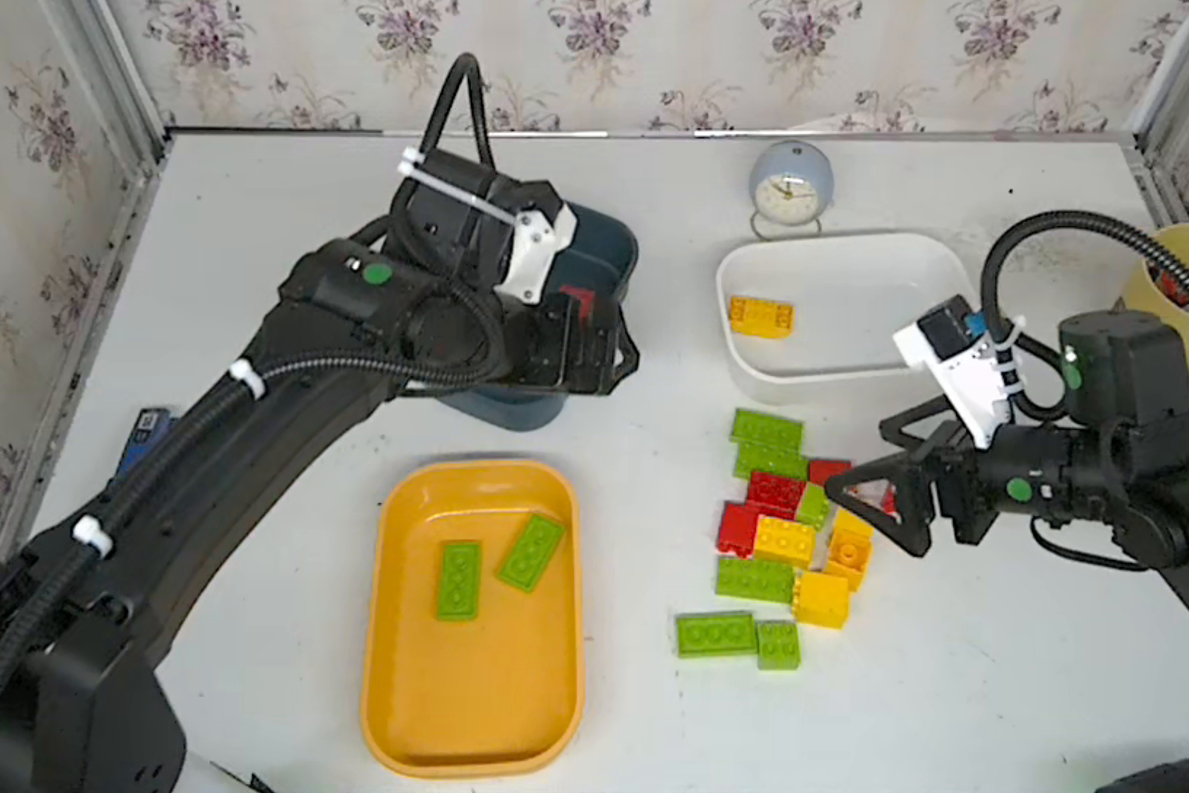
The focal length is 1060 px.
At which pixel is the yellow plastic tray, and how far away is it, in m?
(475, 577), 0.908 m
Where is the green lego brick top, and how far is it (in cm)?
(759, 443), 98.0 cm
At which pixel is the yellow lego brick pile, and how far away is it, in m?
(821, 599), 0.865 m
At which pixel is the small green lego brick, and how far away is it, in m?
(781, 643), 0.852 m
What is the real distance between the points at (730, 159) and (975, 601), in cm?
57.0
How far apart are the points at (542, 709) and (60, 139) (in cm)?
75.2
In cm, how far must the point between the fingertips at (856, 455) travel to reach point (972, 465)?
10.4
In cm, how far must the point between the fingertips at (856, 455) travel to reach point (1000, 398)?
11.9
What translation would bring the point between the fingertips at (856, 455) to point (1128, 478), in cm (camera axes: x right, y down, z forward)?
12.0, -1.8, -15.9
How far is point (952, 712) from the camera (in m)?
0.844
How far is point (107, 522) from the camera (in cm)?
44.8
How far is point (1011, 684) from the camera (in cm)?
84.7
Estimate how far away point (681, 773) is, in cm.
80.6
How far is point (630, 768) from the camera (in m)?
0.812
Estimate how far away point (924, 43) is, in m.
1.215
